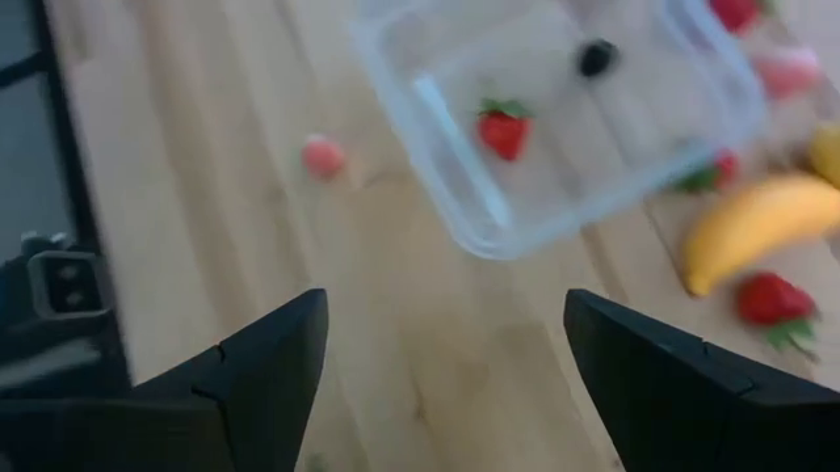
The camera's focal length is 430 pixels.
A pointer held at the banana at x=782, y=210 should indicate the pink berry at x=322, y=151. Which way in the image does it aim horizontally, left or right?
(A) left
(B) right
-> A
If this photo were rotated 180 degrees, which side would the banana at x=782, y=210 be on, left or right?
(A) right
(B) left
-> B
